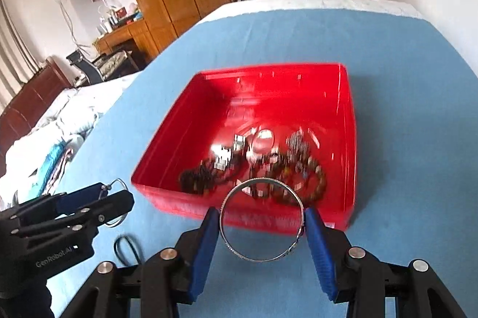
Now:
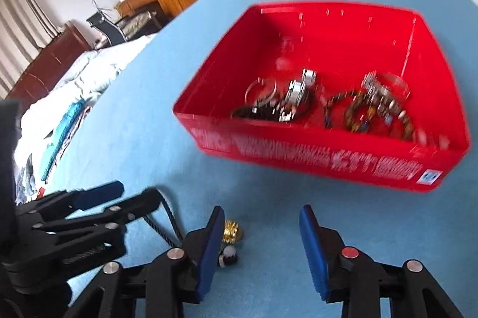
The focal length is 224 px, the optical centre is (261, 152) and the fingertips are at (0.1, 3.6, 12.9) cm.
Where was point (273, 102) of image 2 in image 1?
[210, 167]
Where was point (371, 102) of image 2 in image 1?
[289, 162]
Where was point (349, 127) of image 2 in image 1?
[267, 187]
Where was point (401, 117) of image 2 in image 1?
[317, 171]
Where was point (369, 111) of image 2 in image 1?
[283, 172]
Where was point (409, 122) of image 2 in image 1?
[322, 176]
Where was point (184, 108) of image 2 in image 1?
[139, 178]
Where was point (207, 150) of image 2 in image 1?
[162, 209]
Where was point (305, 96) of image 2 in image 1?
[236, 159]
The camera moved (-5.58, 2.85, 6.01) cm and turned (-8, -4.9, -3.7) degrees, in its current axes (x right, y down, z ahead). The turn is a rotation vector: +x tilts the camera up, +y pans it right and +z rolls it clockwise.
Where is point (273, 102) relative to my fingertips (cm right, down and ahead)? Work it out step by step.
In image 1: (210, 167)
Lens distortion: small
With the camera's turn undone = (210, 167) rotated by (8, 4.9, 3.7) degrees = (230, 133)
Parallax in x = 230 - 273 = -43 px
Pixels from centre = 230 - 261 = -31 px
Depth = (focal length * move right - pixels from centre * move ahead) / parallax = (224 * (-5.58) - (-31) * 6.01) / (-43) = (-1249.92 - (-186.31)) / (-43) = -1063.61 / (-43) = 24.7 cm
Right of the camera = (x - centre x) * depth / focal length = (273 - 261) * 24.7 / 224 = 1.3 cm
Down from the camera = (y - centre y) * depth / focal length = (102 - 152) * 24.7 / 224 = -5.5 cm
From the fingertips = (right, down, depth) - fingertips = (1.3, -5.5, 24.7) - (0.1, 3.6, 12.9) = (1.2, -9.1, 11.8) cm
Between the fingers? no
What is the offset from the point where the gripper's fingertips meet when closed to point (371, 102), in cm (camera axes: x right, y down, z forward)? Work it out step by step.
In image 1: (289, 162)
Lens distortion: too large to triangulate
Depth ≈ 20.9 cm
Right of the camera ≈ 11.5 cm
Down from the camera ≈ -5.2 cm
From the fingertips = (right, down, depth) - fingertips = (11.5, -5.2, 20.9) - (0.1, 3.6, 12.9) = (11.4, -8.8, 8.0) cm
Between the fingers? no
